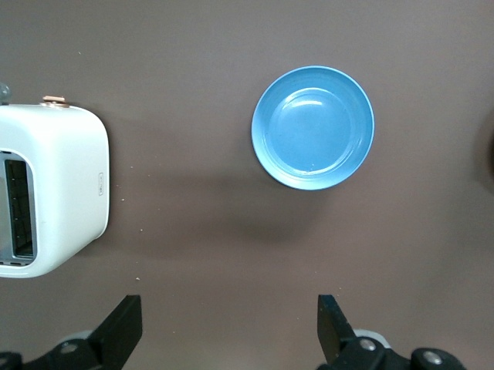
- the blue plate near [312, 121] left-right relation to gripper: right
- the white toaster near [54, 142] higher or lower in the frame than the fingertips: higher
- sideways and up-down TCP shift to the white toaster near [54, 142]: left: 0.231 meters, up: 0.101 meters
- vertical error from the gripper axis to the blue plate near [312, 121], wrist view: up: 0.144 meters
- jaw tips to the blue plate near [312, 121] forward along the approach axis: 0.347 meters
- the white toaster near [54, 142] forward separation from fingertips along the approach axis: 0.210 meters
